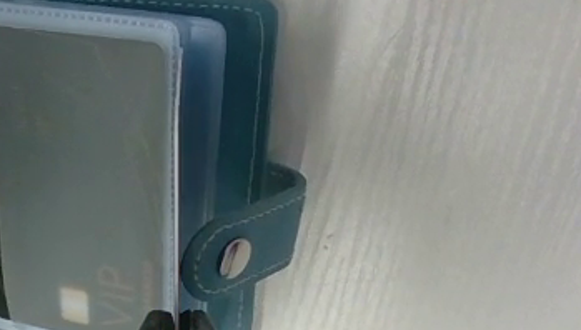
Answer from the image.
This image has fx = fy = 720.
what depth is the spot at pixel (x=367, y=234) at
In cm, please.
Roughly 19.8 centimetres.
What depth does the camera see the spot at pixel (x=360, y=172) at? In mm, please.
Roughly 192 millimetres.
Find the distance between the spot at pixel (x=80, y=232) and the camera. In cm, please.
Roughly 18.5 centimetres.
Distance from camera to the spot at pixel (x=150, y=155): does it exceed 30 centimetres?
No.
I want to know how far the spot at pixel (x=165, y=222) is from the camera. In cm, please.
Roughly 18.2 centimetres.
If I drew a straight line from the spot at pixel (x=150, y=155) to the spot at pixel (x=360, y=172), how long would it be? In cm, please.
Roughly 5.5 centimetres.
